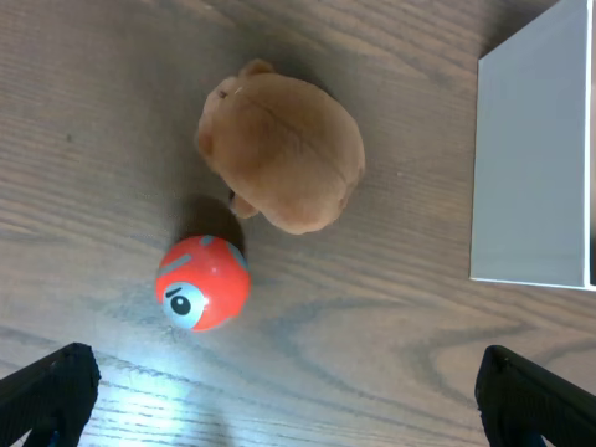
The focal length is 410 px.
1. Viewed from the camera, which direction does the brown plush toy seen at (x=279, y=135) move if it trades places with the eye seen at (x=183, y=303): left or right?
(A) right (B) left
B
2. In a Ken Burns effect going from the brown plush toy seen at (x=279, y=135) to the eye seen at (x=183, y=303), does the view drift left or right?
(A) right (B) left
B
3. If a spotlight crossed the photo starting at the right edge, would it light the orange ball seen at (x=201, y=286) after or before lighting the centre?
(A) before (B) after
B
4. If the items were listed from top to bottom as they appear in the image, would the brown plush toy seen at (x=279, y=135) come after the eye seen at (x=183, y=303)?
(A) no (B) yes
A
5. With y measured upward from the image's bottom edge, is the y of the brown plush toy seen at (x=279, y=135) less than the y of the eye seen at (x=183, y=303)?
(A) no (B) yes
A
